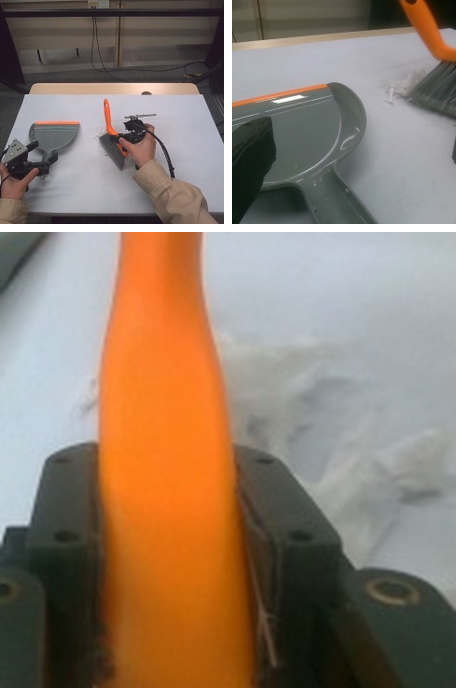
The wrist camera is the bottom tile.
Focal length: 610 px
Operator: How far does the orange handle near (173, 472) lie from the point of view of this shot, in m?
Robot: 0.083 metres.
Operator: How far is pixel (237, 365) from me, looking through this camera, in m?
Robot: 0.182 metres.
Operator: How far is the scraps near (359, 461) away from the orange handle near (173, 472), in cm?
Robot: 8.6 centimetres.
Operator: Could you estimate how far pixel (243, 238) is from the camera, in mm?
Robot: 205 millimetres.
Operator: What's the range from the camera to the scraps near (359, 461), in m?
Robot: 0.160 metres.
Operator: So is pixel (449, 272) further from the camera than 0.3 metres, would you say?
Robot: No.
